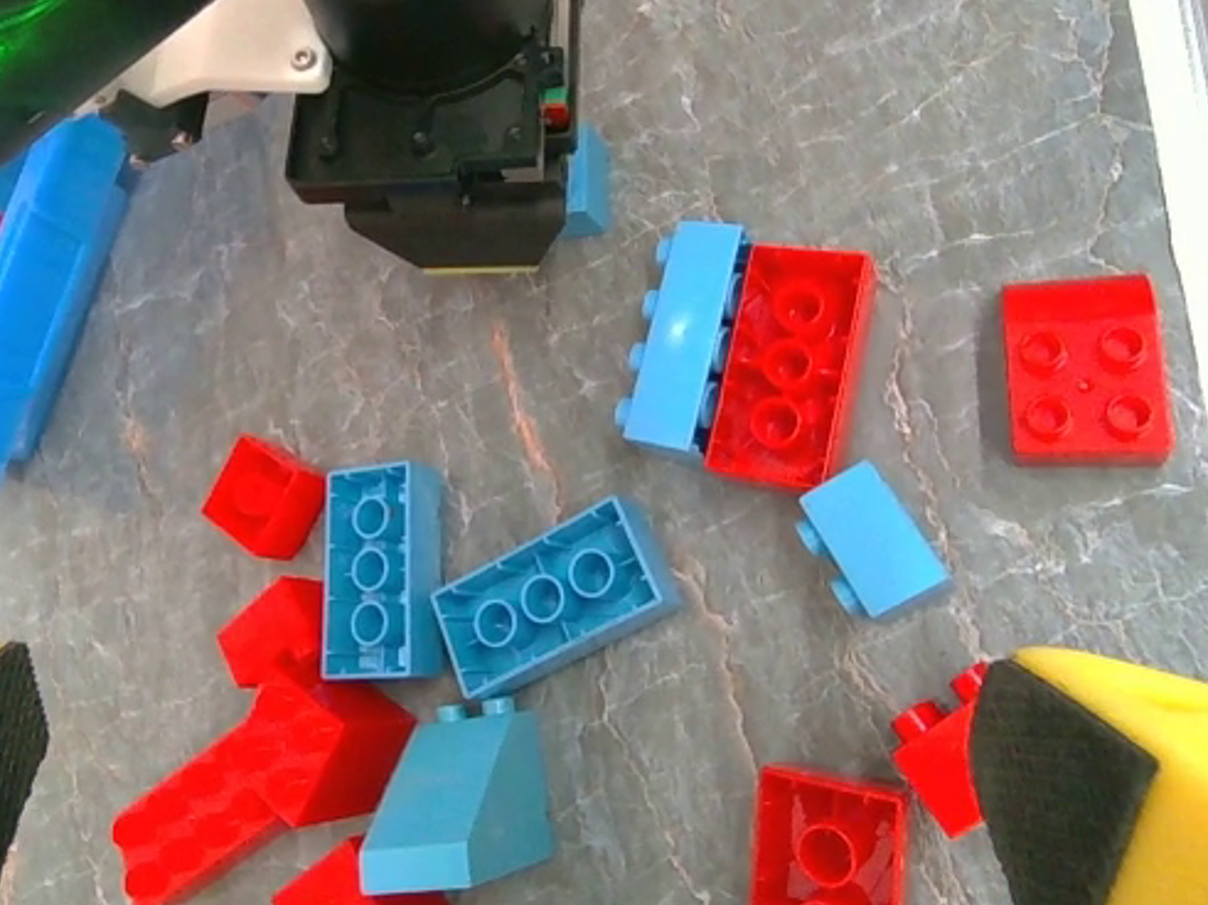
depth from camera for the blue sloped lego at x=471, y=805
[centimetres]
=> 24.1
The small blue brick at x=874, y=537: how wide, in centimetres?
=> 2.1
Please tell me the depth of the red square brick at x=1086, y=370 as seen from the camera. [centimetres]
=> 22.4
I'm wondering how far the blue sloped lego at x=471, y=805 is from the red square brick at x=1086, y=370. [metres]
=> 0.182
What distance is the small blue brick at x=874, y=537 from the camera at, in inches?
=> 8.8
